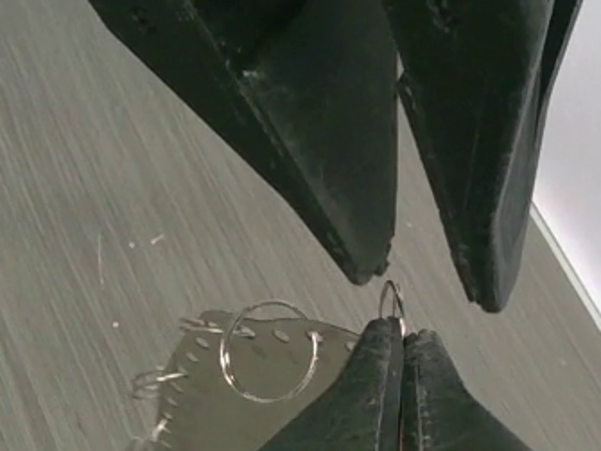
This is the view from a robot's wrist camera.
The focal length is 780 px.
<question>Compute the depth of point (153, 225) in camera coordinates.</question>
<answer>About 20.1in</answer>
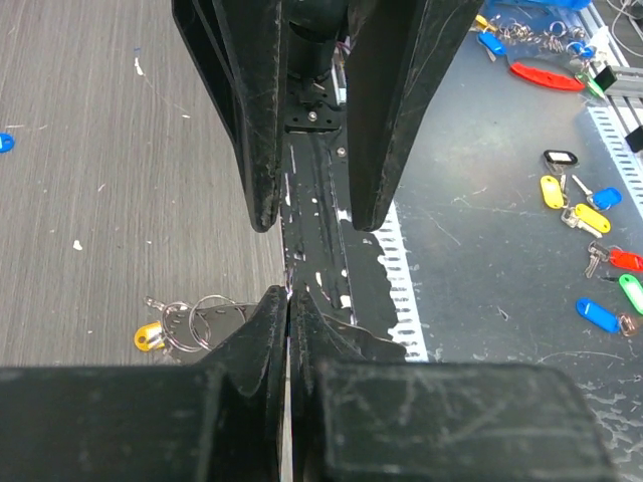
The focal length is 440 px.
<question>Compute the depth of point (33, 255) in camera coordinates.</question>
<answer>About 14.5in</answer>
